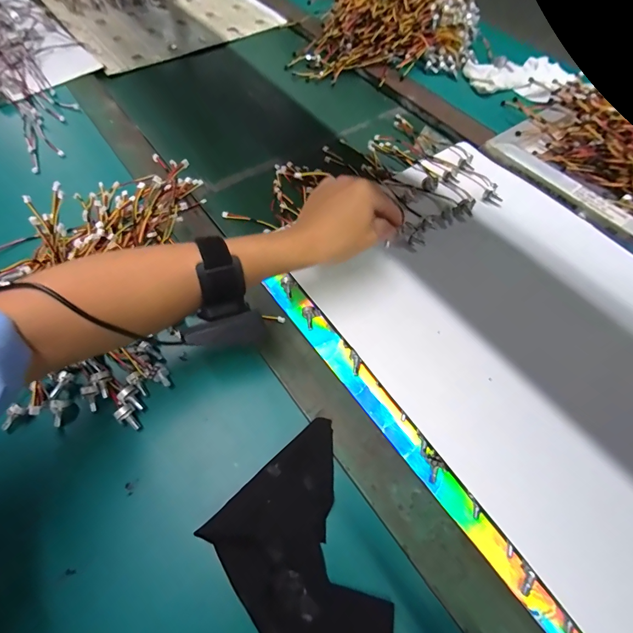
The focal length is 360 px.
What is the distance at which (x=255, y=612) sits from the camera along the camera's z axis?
0.263m

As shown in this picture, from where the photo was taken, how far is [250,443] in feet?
1.423

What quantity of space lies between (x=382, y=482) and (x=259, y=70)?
27.07 inches

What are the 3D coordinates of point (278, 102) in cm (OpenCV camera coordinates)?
(-6.7, -38.4, 64.2)

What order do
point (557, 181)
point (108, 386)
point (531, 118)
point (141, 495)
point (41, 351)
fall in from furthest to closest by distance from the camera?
1. point (531, 118)
2. point (557, 181)
3. point (141, 495)
4. point (108, 386)
5. point (41, 351)

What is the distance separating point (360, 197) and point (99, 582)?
44.0 cm

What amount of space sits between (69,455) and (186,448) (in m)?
0.112

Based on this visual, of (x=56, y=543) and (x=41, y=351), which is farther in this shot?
(x=56, y=543)

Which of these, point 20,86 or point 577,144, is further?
point 20,86

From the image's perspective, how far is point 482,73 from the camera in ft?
2.112

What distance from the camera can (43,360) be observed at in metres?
0.260

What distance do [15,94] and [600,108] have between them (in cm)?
91.2

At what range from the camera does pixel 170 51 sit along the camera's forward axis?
2.215 ft

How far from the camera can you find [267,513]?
0.973 ft

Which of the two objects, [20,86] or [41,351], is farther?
[20,86]

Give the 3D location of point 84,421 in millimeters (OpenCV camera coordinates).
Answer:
(-229, 103, 353)

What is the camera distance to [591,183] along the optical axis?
20.02 inches

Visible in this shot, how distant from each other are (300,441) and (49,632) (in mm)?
275

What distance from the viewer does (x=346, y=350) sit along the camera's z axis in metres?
0.390

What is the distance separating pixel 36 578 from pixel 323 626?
0.264 metres

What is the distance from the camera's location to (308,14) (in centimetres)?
71.8

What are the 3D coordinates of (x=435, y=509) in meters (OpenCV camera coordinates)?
(0.102, 0.166, 0.307)

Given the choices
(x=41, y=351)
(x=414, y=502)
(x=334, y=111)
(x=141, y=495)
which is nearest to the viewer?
(x=41, y=351)
